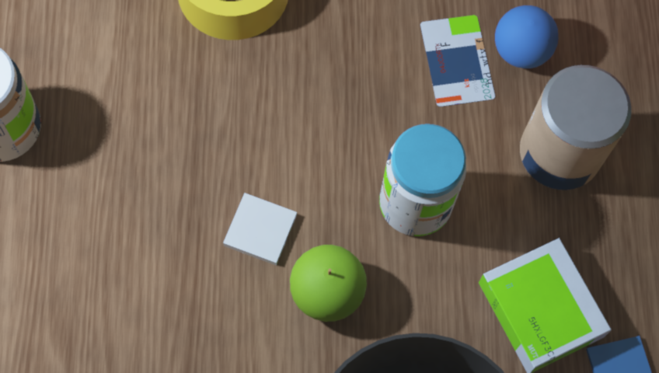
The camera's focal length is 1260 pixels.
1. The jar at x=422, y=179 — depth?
about 994 mm
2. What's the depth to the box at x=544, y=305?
about 1049 mm
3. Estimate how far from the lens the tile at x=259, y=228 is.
about 1085 mm
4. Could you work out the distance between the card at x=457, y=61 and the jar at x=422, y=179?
about 199 mm
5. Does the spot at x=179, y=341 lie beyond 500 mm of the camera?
yes
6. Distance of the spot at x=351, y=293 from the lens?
about 1025 mm
